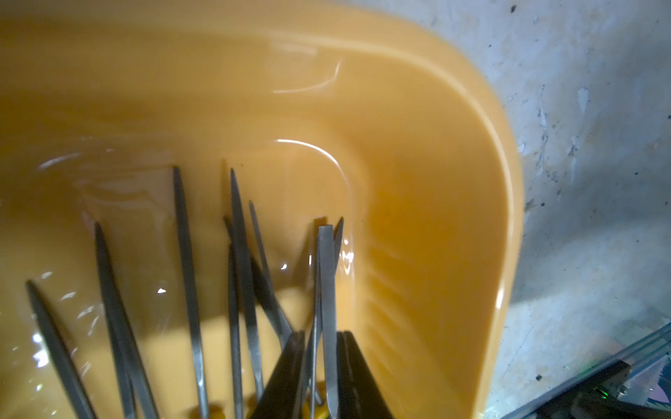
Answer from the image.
**Question:** On which side, left or right, of the fingers is the thin dark blade at (59, 354)?
**Answer:** left

